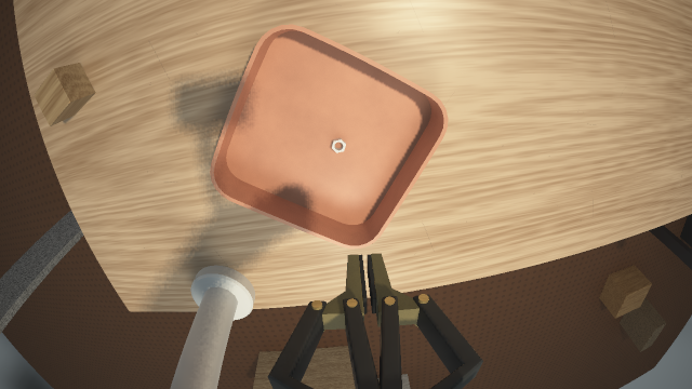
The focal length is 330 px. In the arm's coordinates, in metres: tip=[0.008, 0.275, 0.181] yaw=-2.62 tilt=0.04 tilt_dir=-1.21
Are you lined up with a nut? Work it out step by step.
Nut: at (338, 149)
Going straight down, the gripper lands at: (349, 149)
Offset right in the picture ≈ -0.011 m
Offset up in the picture ≈ 0.002 m
Picture right, in the arm's axes = (cos(yaw), sin(yaw)) = (cos(-2.62), sin(-2.62)) = (-0.867, -0.498)
Picture up, in the arm's axes = (-sin(yaw), cos(yaw)) = (0.498, -0.867)
Move = offset right × picture right + offset up × picture up = -0.011 × (-0.867, -0.498) + 0.002 × (0.498, -0.867) = (0.011, 0.004) m
Goal = tip + move = (0.008, 0.275) + (0.011, 0.004) = (0.019, 0.279) m
Distance to move = √(0.011² + 0.004²) = 0.012 m
Lined up (within 0.02 m)? 0.012 < 0.02, so yes
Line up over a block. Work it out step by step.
Block: at (64, 93)
Going straight down, the gripper lands at: (349, 149)
Offset right in the picture ≈ -0.298 m
Offset up in the picture ≈ 0.106 m
Picture right, in the arm's axes = (cos(yaw), sin(yaw)) = (cos(-2.62), sin(-2.62)) = (-0.867, -0.498)
Picture up, in the arm's axes = (-sin(yaw), cos(yaw)) = (0.498, -0.867)
Move = offset right × picture right + offset up × picture up = -0.298 × (-0.867, -0.498) + 0.106 × (0.498, -0.867) = (0.311, 0.057) m
Goal = tip + move = (0.008, 0.275) + (0.311, 0.057) = (0.319, 0.332) m
Distance to move = √(0.311² + 0.057²) = 0.316 m
Lined up already (within 0.02 m)? 0.316 ≥ 0.02, so no
